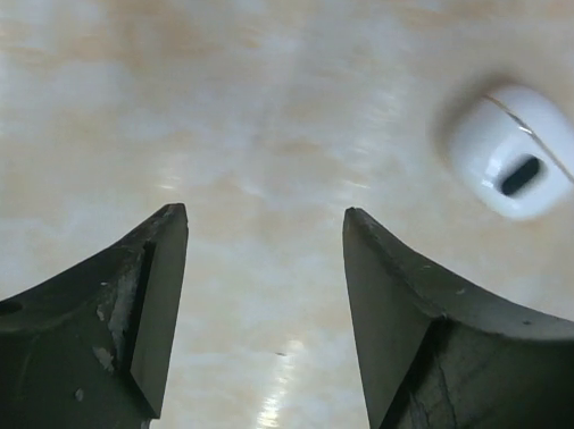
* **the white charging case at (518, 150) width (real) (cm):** 5
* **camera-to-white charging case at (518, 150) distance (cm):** 19
